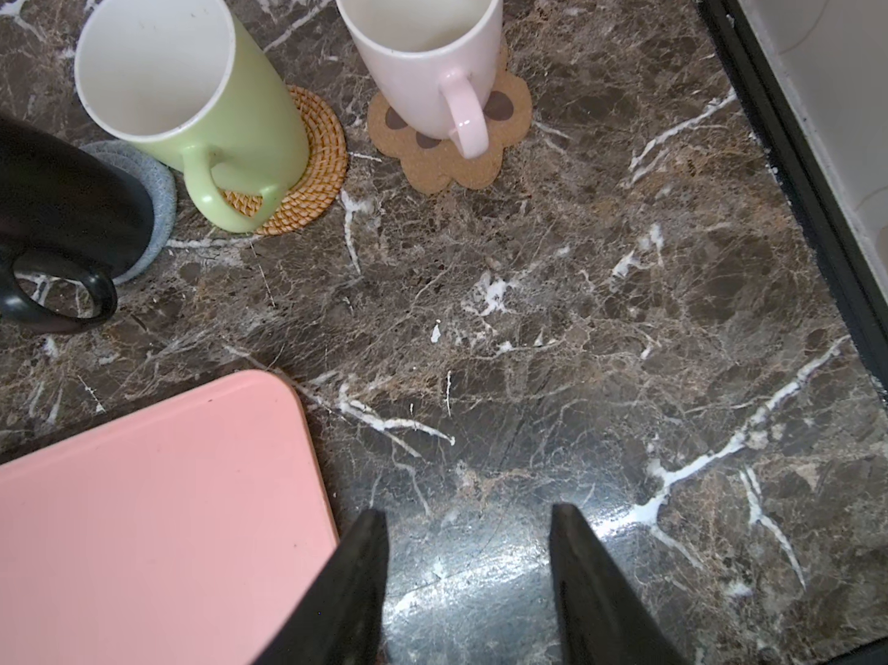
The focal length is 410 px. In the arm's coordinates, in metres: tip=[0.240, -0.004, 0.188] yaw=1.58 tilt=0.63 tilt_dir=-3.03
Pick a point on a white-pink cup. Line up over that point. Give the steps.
White-pink cup: pixel (424, 25)
Spot straight below the gripper: (490, 423)
Offset right in the picture ≈ -0.040 m
Offset up in the picture ≈ 0.228 m
Picture right, in the arm's axes = (cos(yaw), sin(yaw)) = (cos(1.58), sin(1.58)) = (-0.009, 1.000)
Picture up, in the arm's axes = (-sin(yaw), cos(yaw)) = (-1.000, -0.009)
Move = offset right × picture right + offset up × picture up = -0.040 × (-0.009, 1.000) + 0.228 × (-1.000, -0.009) = (-0.228, -0.042) m
Goal = tip + move = (0.240, -0.004) + (-0.228, -0.042) = (0.012, -0.046) m
Distance to move = √((-0.228)² + (-0.042)²) = 0.232 m
Already lined up (within 0.02 m)? 0.232 ≥ 0.02, so no
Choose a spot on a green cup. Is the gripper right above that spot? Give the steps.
Green cup: pixel (186, 75)
Spot straight below the gripper: (490, 423)
Offset right in the picture ≈ -0.180 m
Offset up in the picture ≈ 0.193 m
Picture right, in the arm's axes = (cos(yaw), sin(yaw)) = (cos(1.58), sin(1.58)) = (-0.009, 1.000)
Picture up, in the arm's axes = (-sin(yaw), cos(yaw)) = (-1.000, -0.009)
Move = offset right × picture right + offset up × picture up = -0.180 × (-0.009, 1.000) + 0.193 × (-1.000, -0.009) = (-0.191, -0.182) m
Goal = tip + move = (0.240, -0.004) + (-0.191, -0.182) = (0.049, -0.186) m
Distance to move = √((-0.191)² + (-0.182)²) = 0.264 m
Lined up (within 0.02 m)? 0.264 ≥ 0.02, so no
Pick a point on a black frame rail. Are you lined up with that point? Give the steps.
Black frame rail: pixel (838, 247)
Spot straight below the gripper: (490, 423)
Offset right in the picture ≈ 0.245 m
Offset up in the picture ≈ 0.115 m
Picture right, in the arm's axes = (cos(yaw), sin(yaw)) = (cos(1.58), sin(1.58)) = (-0.009, 1.000)
Picture up, in the arm's axes = (-sin(yaw), cos(yaw)) = (-1.000, -0.009)
Move = offset right × picture right + offset up × picture up = 0.245 × (-0.009, 1.000) + 0.115 × (-1.000, -0.009) = (-0.117, 0.244) m
Goal = tip + move = (0.240, -0.004) + (-0.117, 0.244) = (0.123, 0.240) m
Distance to move = √((-0.117)² + 0.244²) = 0.271 m
Lined up (within 0.02 m)? 0.271 ≥ 0.02, so no
